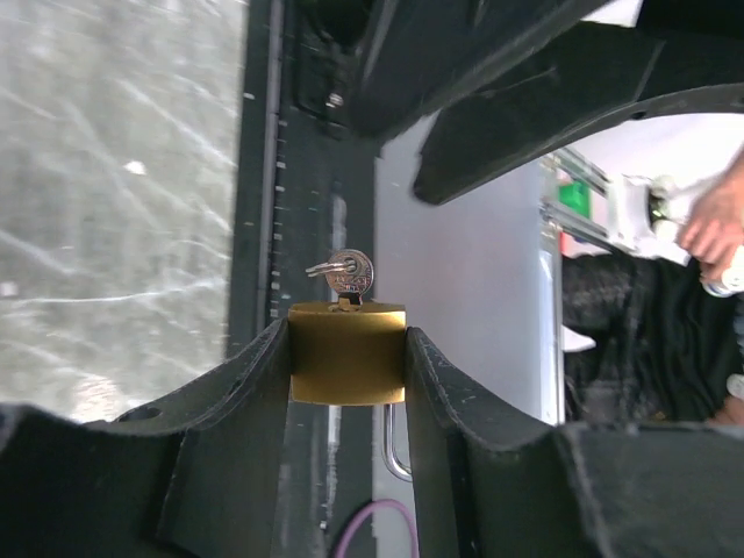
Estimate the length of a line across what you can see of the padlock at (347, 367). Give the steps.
True size ~ 2.9 cm
Edges: (347, 312), (347, 406)
Size in pixels = 406 - 312 = 94 px
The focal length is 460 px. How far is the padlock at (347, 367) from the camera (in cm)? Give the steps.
Distance from the camera = focal length * true size / size in pixels = 460 * 2.9 / 94 = 14.2 cm
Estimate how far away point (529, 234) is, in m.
0.714
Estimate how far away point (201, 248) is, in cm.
33.5
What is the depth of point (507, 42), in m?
0.094
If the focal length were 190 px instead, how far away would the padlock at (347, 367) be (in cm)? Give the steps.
Distance from the camera = focal length * true size / size in pixels = 190 * 2.9 / 94 = 5.9 cm
